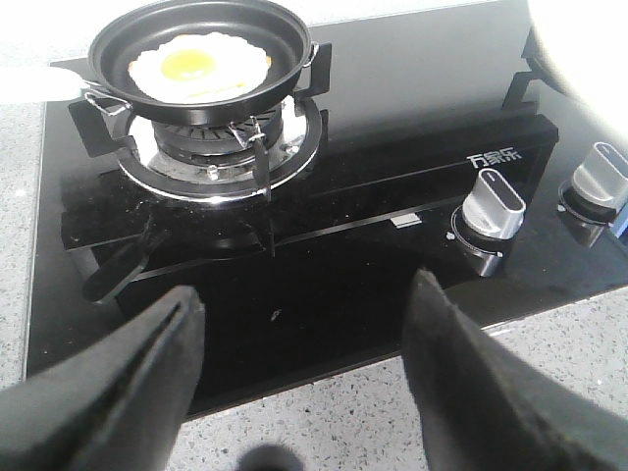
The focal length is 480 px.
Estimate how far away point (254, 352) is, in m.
0.287
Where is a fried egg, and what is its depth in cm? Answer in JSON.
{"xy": [210, 68], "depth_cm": 36.5}
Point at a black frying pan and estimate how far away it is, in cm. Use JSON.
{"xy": [265, 24], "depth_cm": 40.9}
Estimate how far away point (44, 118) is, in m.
0.444
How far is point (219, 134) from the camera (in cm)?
37.1
